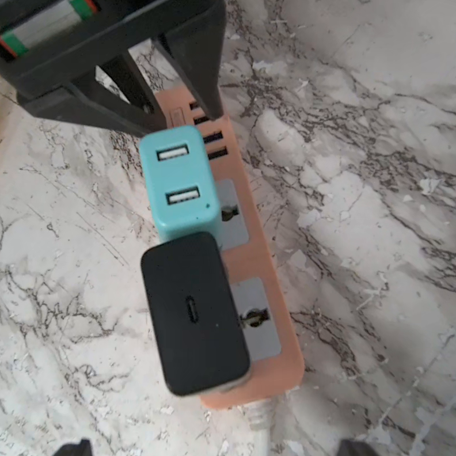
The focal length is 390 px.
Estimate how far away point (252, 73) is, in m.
0.247
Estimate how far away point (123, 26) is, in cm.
11.2
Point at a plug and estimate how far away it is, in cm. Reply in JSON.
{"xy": [194, 315], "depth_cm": 12.8}
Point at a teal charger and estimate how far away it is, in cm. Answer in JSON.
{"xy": [183, 195], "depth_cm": 14.4}
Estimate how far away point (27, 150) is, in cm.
25.6
